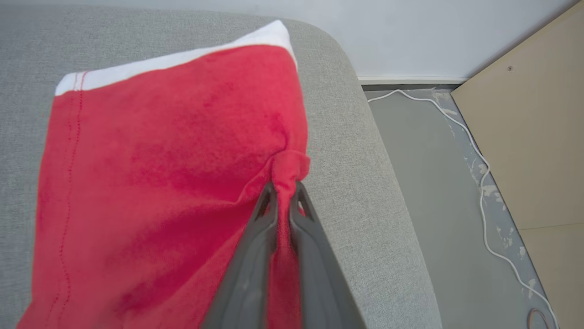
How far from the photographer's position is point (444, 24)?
1.674 feet

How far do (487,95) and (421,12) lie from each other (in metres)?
0.48

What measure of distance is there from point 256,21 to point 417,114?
0.66m

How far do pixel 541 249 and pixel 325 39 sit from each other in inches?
35.21

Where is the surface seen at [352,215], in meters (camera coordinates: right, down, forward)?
(0.059, 0.051, 0.218)

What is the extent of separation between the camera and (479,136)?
30.27 inches

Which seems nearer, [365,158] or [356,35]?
[365,158]

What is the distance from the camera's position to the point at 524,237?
67.5cm

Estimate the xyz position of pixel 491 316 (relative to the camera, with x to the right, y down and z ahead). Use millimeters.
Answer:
(539, 413, 575)

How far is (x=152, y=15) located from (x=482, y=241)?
90.8cm

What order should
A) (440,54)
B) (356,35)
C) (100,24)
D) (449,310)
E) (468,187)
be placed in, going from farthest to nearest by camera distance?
1. (468,187)
2. (440,54)
3. (449,310)
4. (356,35)
5. (100,24)

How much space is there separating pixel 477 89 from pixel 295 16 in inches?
28.81

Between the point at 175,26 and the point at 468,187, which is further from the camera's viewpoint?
the point at 468,187

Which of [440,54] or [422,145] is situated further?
[422,145]

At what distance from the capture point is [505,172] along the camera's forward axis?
70.5 cm

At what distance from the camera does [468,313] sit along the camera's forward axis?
1.837 feet

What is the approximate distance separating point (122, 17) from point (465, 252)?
871 millimetres

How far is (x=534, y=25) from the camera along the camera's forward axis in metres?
0.58

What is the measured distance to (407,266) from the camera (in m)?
0.22

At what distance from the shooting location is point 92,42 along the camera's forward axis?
0.21m

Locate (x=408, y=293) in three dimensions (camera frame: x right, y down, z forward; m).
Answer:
(0.109, 0.122, 0.207)

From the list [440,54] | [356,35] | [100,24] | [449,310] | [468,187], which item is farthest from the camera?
[468,187]

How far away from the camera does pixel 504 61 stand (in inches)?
26.54
